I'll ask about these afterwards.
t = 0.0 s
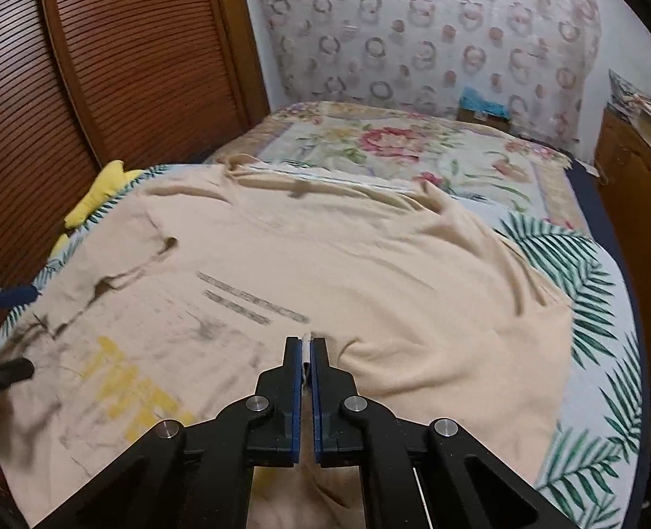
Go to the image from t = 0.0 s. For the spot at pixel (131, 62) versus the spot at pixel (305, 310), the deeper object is the spot at pixel (131, 62).
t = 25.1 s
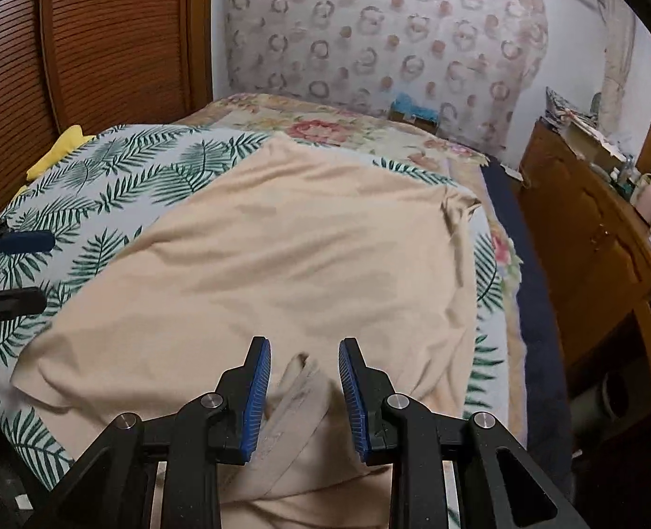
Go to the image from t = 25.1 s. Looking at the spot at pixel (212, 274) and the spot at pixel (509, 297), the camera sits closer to the spot at pixel (212, 274).
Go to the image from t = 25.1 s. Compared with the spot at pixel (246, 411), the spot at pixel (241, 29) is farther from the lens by 1.46 meters.
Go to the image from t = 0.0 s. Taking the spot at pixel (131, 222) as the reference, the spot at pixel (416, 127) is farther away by 0.72 meters.
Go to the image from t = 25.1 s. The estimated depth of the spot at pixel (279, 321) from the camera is 0.15 meters.
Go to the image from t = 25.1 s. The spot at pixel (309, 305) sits 0.16 meters from the camera.
